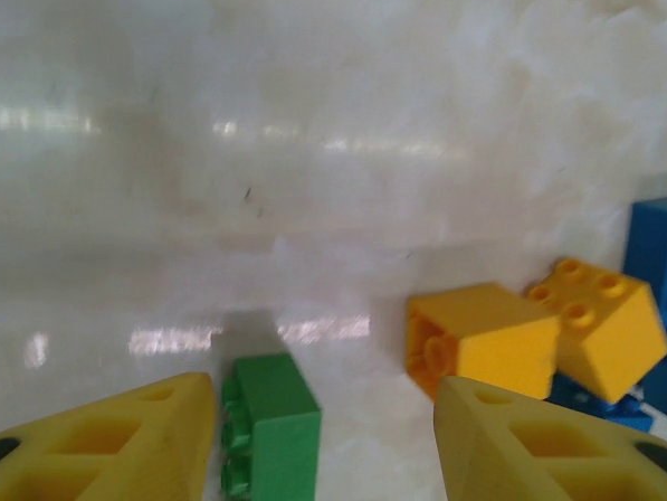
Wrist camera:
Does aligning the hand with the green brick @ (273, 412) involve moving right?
no
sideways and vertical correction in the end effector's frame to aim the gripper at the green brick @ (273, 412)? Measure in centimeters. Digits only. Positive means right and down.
[-1.4, +2.2]
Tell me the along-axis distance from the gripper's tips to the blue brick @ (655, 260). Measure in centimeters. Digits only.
8.9
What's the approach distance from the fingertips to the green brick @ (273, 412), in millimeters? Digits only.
15
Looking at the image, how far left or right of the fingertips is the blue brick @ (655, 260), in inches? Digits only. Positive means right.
+5.4
